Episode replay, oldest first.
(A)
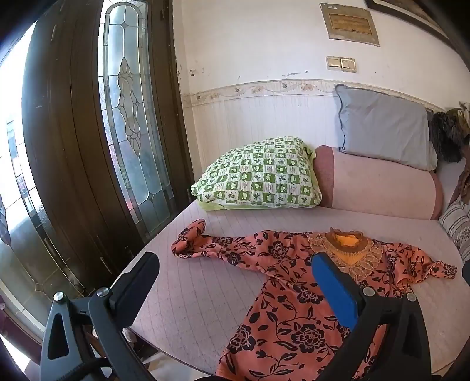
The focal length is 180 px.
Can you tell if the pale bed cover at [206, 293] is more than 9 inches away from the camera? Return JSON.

{"result": true}

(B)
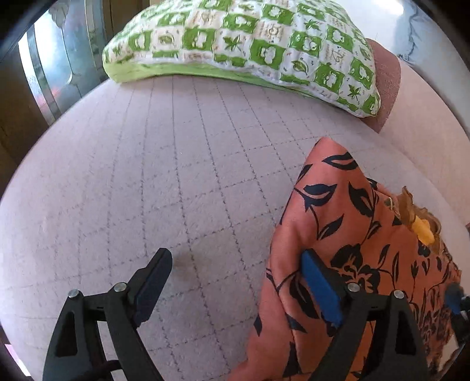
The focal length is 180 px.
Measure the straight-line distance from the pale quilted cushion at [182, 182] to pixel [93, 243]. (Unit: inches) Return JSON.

{"result_in": 4.0}

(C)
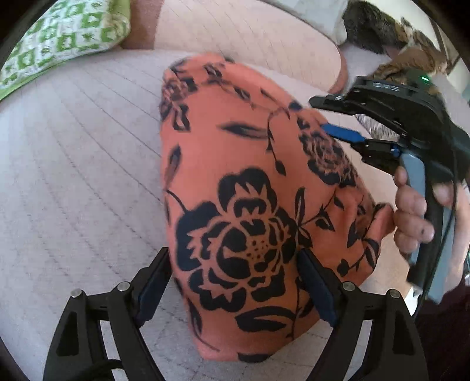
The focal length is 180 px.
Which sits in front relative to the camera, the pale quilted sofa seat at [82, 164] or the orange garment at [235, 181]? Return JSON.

{"result": "orange garment"}

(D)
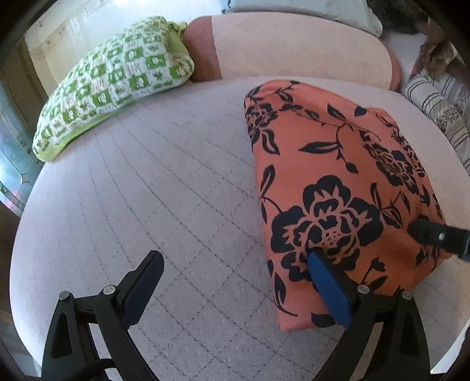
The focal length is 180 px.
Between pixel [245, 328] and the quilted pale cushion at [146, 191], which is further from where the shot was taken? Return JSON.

{"result": "quilted pale cushion at [146, 191]"}

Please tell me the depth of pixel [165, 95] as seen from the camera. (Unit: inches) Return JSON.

{"result_in": 14.9}

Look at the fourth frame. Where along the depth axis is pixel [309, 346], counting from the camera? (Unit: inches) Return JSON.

{"result_in": 4.0}

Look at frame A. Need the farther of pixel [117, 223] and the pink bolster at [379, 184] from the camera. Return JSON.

{"result": "pixel [117, 223]"}

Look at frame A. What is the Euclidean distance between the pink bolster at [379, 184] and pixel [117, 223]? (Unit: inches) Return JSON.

{"result_in": 51.7}

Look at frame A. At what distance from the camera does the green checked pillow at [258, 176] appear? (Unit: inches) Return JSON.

{"result_in": 28.0}

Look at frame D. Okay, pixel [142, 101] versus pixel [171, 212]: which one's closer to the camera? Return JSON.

{"result": "pixel [171, 212]"}

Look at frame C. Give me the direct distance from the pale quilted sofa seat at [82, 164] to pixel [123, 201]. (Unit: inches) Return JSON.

{"result_in": 2.4}

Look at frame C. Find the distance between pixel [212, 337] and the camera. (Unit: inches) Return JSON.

{"result_in": 3.1}

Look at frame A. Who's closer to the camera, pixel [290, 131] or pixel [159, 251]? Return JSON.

{"result": "pixel [159, 251]"}

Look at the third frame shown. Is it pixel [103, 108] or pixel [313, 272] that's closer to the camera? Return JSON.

{"result": "pixel [313, 272]"}

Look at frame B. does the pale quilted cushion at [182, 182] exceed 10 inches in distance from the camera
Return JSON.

{"result": false}

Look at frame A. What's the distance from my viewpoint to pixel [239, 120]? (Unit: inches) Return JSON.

{"result_in": 43.2}

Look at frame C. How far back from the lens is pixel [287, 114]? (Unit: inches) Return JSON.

{"result_in": 5.7}

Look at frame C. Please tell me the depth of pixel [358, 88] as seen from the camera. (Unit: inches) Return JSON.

{"result_in": 3.9}

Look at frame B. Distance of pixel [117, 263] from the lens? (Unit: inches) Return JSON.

{"result_in": 4.6}

